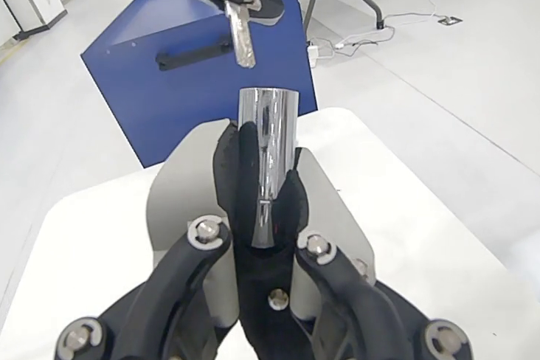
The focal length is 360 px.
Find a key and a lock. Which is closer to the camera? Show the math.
Key: at (243, 39), depth: about 15.0 cm
Lock: at (268, 158), depth: about 12.2 cm
Compare the depths: 12.2 < 15.0
Closer to the camera: lock
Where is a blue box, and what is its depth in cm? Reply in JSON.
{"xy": [198, 54], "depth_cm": 63.0}
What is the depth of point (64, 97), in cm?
293.8
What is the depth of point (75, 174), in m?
1.929
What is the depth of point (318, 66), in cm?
232.6
